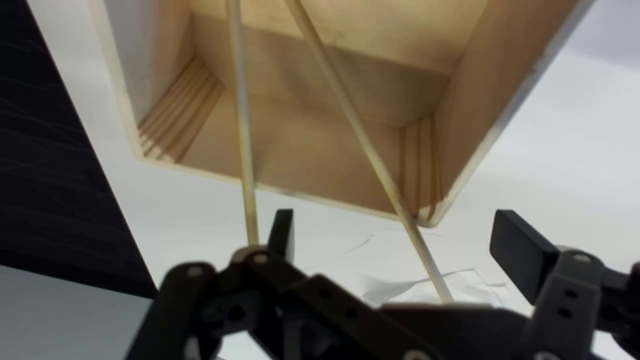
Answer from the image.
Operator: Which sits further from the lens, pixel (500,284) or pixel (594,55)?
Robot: pixel (500,284)
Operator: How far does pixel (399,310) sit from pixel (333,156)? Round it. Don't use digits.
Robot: four inches
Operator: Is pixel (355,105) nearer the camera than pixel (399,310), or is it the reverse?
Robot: pixel (399,310)
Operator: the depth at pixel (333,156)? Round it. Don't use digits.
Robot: seven inches
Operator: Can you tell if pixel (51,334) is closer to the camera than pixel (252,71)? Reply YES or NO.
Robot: NO
